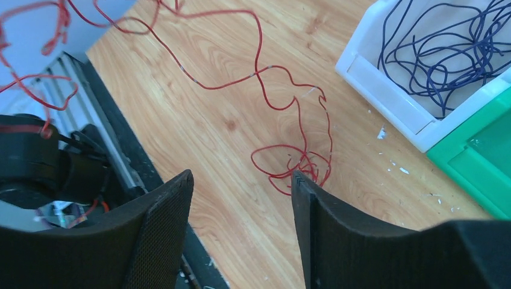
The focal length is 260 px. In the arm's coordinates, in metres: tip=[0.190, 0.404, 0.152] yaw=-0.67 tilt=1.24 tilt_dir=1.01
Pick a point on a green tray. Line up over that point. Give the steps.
Green tray: pixel (470, 155)
Where the gripper would land: (290, 205)
Gap right in the image ≈ 0.150 m
Gap up in the image ≈ 0.026 m
Image right, in the arm's axes = (cos(yaw), sin(yaw)) = (cos(-0.67), sin(-0.67)) = (0.784, -0.621)
Image up, in the arm's axes = (-sin(yaw), cos(yaw)) = (0.621, 0.784)
Move = gap right * image right + gap up * image up = 0.150 * (0.784, -0.621) + 0.026 * (0.621, 0.784) = (0.134, -0.073) m
Target = tip + move = (0.190, 0.404) + (0.134, -0.073) = (0.324, 0.331) m
Distance to move = sqrt(0.134^2 + (-0.073)^2) = 0.153 m
Lined up before the move (within 0.02 m)? 0.153 >= 0.02, so no
